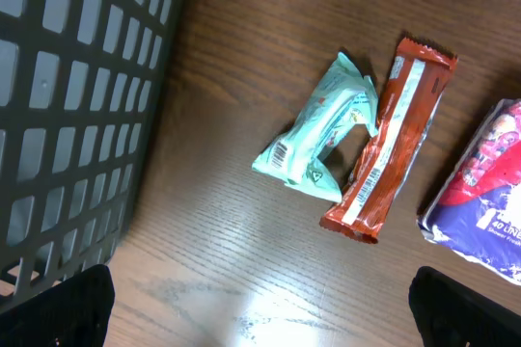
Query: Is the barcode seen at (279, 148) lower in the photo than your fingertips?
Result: no
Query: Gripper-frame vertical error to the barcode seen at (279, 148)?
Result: 2.4 cm down
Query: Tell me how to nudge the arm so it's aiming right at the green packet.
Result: 6.3 cm to the right; 1.4 cm up
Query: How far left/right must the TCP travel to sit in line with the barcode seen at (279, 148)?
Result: 1.7 cm to the right
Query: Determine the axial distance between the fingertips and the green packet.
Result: 16.7 cm
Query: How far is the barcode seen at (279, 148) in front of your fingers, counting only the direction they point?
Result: 17.3 cm
